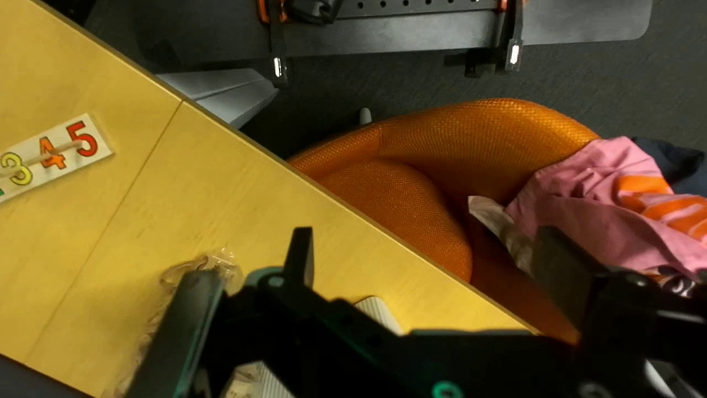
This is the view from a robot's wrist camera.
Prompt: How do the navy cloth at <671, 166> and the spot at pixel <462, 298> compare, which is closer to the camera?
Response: navy cloth at <671, 166>

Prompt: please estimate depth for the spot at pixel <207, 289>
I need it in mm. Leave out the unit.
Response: 108

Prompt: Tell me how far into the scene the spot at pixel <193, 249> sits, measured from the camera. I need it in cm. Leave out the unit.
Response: 54.9

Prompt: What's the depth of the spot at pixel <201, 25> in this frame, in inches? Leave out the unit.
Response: 18.3

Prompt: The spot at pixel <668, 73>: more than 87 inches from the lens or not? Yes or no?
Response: no

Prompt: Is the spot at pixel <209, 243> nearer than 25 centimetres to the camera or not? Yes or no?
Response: no

